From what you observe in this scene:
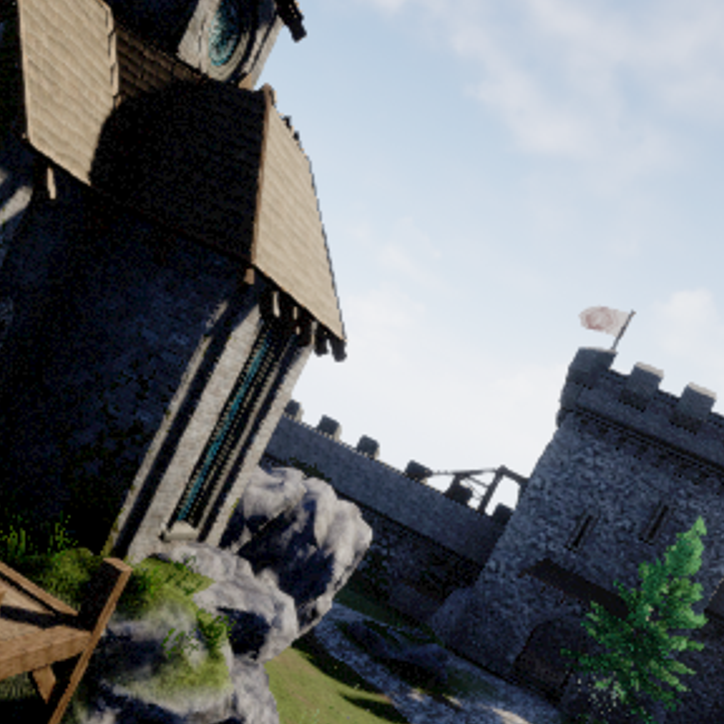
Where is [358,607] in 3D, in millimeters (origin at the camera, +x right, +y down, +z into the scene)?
(-287, 12352, 39349)

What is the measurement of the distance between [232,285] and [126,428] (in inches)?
124

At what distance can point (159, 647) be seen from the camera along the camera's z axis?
40.7 feet

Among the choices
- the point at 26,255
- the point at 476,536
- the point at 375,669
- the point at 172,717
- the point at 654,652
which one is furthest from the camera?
the point at 476,536

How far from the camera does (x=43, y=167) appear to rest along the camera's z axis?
1233 cm

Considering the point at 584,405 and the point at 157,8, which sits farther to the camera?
the point at 584,405

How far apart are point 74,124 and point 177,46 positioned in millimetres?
4009

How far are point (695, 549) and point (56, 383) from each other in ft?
93.6

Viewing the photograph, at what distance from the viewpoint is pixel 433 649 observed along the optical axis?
3277 centimetres

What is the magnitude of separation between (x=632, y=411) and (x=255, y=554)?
92.1 ft

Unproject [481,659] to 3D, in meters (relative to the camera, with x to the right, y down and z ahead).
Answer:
(6.12, 15.87, 42.24)

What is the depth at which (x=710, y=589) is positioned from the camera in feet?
136

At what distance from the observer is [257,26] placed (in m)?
18.9

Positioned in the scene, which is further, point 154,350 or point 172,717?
point 154,350

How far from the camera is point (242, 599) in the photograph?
16.3m

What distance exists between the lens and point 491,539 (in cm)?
4667

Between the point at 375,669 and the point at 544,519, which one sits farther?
the point at 544,519

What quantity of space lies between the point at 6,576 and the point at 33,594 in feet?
1.80

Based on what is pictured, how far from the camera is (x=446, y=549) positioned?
47.0 meters

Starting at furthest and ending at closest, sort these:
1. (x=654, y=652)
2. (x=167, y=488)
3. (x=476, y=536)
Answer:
(x=476, y=536)
(x=654, y=652)
(x=167, y=488)

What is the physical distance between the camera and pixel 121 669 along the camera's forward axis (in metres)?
11.7

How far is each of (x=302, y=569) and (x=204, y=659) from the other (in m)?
7.65

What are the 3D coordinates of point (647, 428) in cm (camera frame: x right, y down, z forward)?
(1376, 369, 4286)
